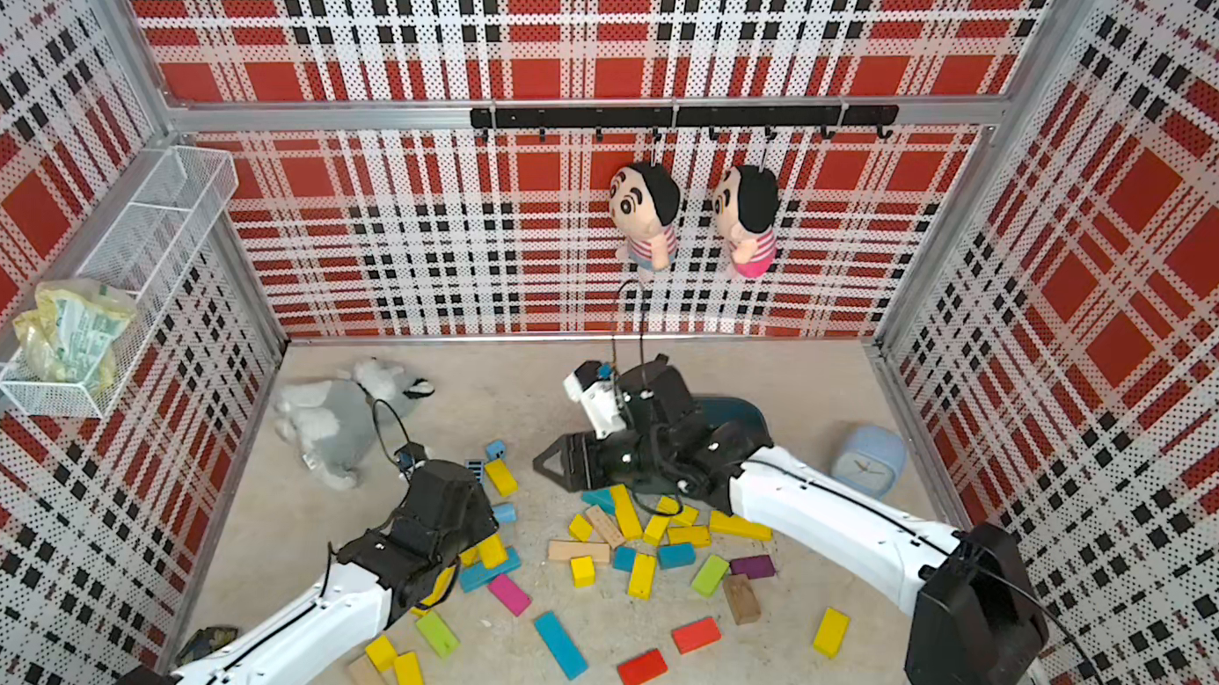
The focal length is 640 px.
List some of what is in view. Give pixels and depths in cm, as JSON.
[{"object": "small teal block", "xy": [669, 556], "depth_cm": 94.4}, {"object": "small yellow cube", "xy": [585, 572], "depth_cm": 91.4}, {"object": "yellow block", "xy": [826, 644], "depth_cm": 85.9}, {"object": "purple block", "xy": [752, 566], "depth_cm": 93.8}, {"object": "long yellow block", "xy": [412, 676], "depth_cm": 83.5}, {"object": "pink-shirt hanging plush doll", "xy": [748, 195], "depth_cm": 95.6}]
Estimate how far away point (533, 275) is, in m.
1.19
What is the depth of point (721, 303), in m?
1.25
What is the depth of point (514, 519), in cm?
98.2
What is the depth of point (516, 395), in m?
1.15
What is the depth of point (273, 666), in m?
0.48
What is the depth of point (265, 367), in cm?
125.4
